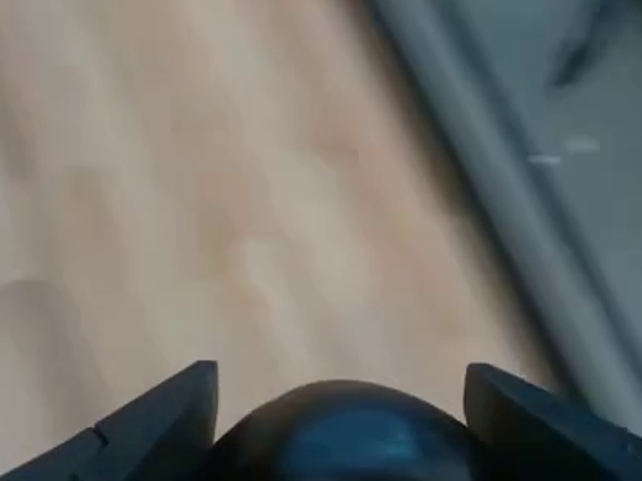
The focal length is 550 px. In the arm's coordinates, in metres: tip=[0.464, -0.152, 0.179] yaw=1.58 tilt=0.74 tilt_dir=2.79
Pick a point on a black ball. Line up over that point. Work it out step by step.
Black ball: at (342, 463)
Where the gripper would land: (211, 434)
Error right in the picture: about -0.013 m (measured parallel to the ground, though from here the point appears right of the landing spot)
Error up in the picture: about -0.016 m
Picture right, in the arm's axes = (cos(yaw), sin(yaw)) = (cos(1.58), sin(1.58)) = (-0.009, 1.000)
Picture up, in the arm's axes = (-sin(yaw), cos(yaw)) = (-1.000, -0.009)
Move = error right * picture right + error up * picture up = -0.013 * (-0.009, 1.000) + (-0.016) * (-1.000, -0.009) = (0.016, -0.013) m
Target = tip + move = (0.464, -0.152) + (0.016, -0.013) = (0.480, -0.165) m
Length of the move = sqrt(0.016^2 + (-0.013)^2) = 0.021 m
Lined up before the move (within 0.02 m)? 0.021 >= 0.02, so no
